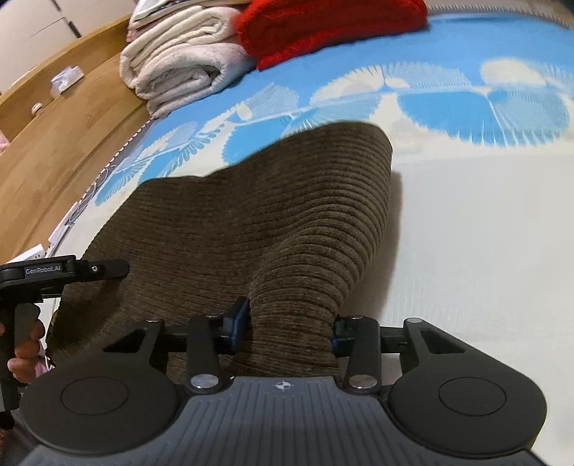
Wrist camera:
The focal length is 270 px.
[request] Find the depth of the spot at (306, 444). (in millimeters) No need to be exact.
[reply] around 39 millimeters
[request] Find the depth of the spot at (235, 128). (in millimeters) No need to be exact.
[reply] around 478 millimeters
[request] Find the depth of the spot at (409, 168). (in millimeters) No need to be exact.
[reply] around 230 millimeters
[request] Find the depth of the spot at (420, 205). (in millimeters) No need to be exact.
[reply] around 200 millimeters
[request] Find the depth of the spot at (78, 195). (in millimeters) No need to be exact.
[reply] around 815 millimeters
